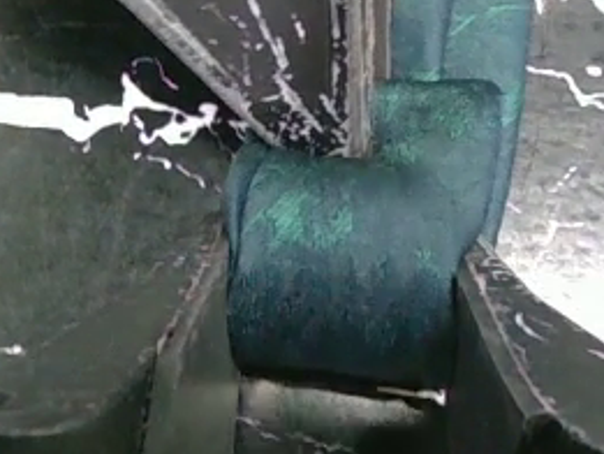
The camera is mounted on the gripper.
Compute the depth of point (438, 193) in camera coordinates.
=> Maybe 0.125 meters.
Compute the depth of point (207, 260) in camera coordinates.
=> Maybe 0.120 meters.
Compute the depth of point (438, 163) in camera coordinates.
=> Maybe 0.129 meters.
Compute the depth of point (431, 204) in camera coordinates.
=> Maybe 0.122 meters.
